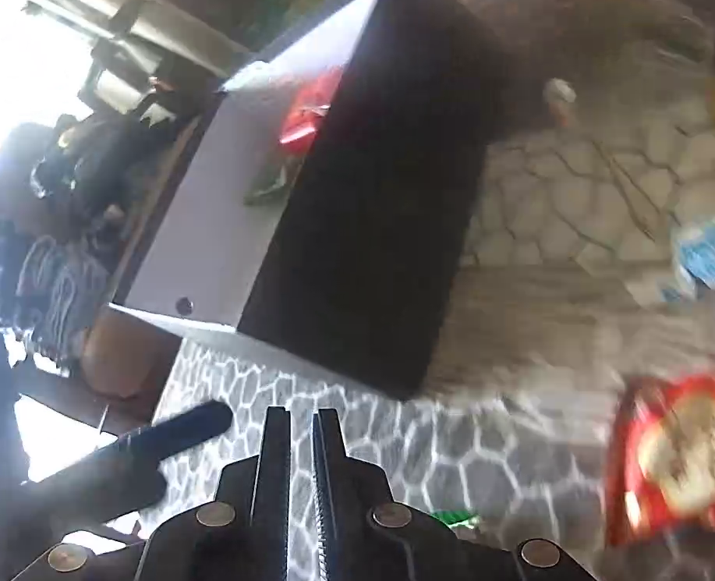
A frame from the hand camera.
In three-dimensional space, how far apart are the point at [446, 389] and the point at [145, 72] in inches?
52.3

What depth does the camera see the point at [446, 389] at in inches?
11.0

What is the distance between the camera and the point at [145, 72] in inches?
47.1

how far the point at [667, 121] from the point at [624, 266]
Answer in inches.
3.8

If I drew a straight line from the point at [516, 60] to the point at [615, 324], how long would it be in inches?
9.5

